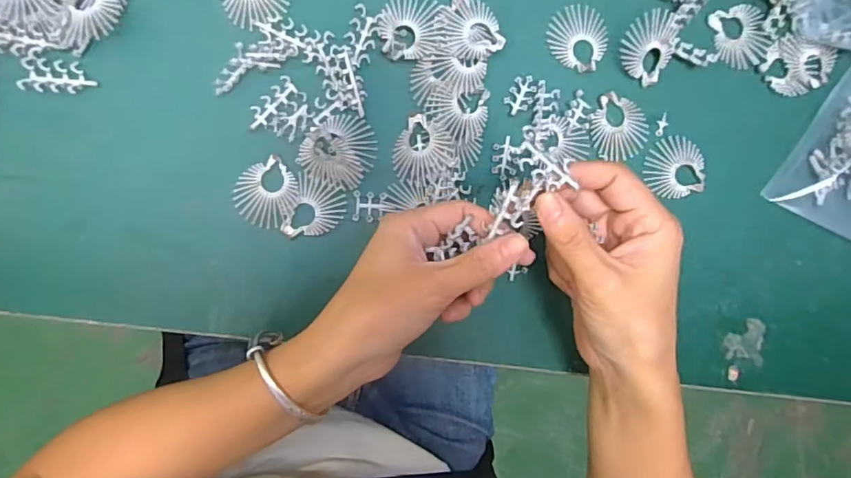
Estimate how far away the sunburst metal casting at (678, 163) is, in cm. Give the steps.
Opposite edges: (674, 135), (674, 199)
True span: about 4.4 cm
Span in pixels = 199 - 135 = 64 px
Focal length: about 530 px
Distance from the camera = focal length * true span / span in pixels = 530 * 4.4 / 64 = 36.4 cm
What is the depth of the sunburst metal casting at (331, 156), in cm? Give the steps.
Opposite edges: (306, 135), (373, 163)
True span: about 4.6 cm
Span in pixels = sqrt((373 - 306)^2 + (163 - 135)^2) = 73 px
Distance from the camera = focal length * true span / span in pixels = 530 * 4.6 / 73 = 33.4 cm
